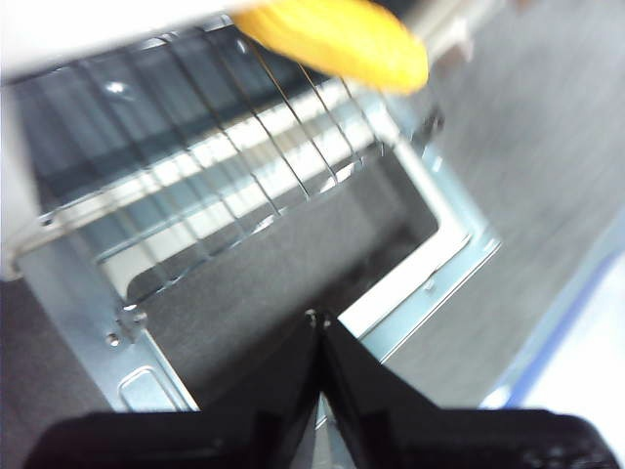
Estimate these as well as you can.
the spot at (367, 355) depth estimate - 100 mm
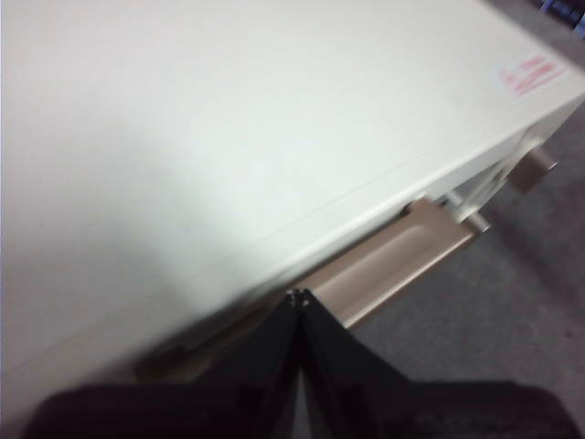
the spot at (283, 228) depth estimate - 151 mm
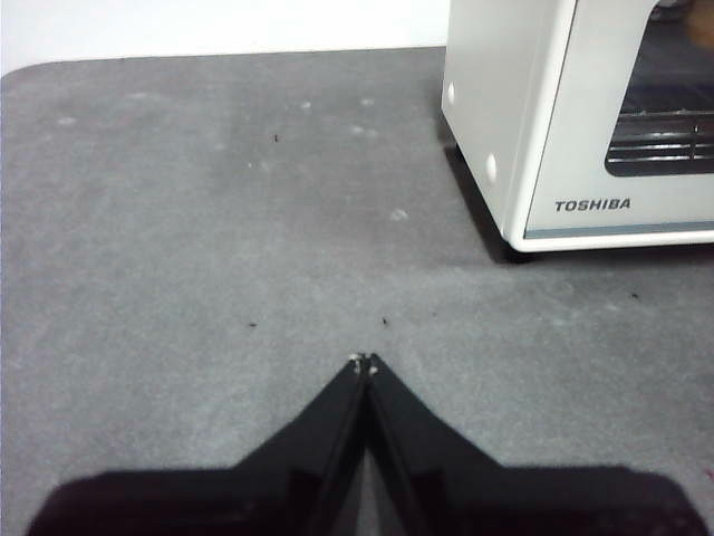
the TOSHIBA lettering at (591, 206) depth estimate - 271 mm
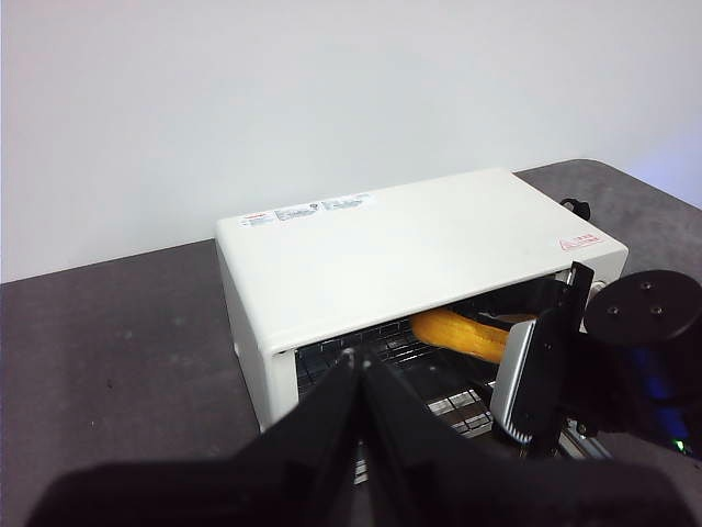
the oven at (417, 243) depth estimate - 479 mm
